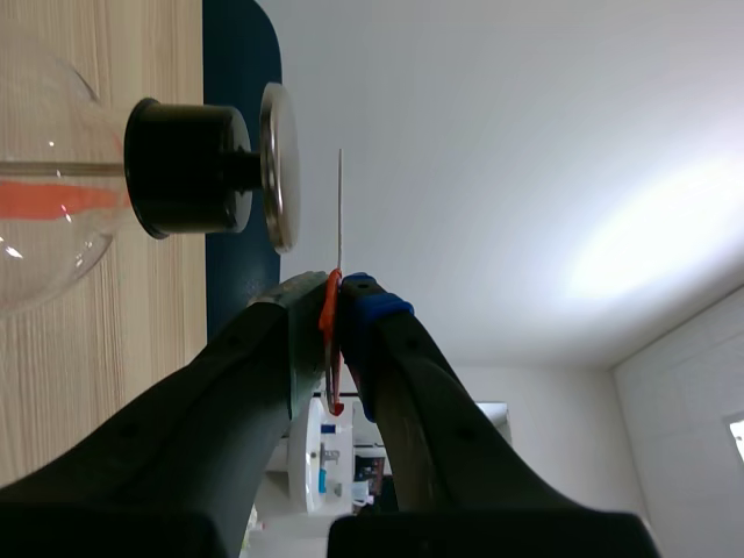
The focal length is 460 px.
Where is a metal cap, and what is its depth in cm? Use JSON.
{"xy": [279, 169], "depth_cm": 11.5}
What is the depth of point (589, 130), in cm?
113.1
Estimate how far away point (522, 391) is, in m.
2.58
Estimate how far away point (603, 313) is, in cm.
201.1
